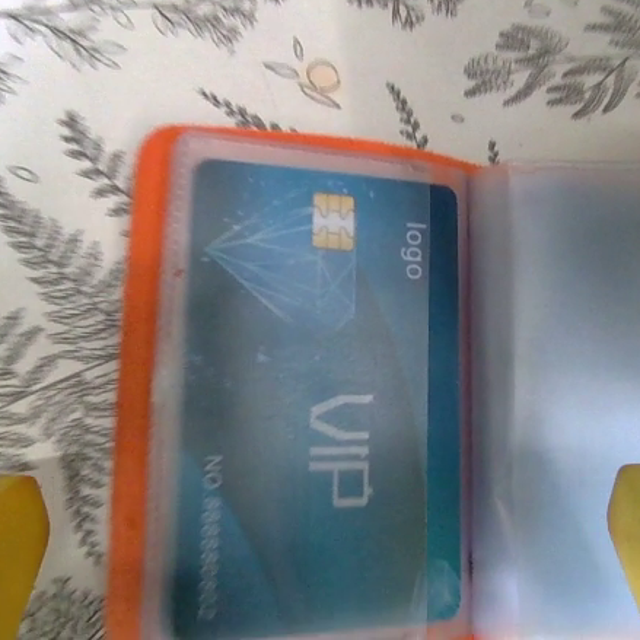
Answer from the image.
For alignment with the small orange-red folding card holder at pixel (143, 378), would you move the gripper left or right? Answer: left
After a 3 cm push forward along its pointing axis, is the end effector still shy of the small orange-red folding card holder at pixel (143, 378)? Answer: no
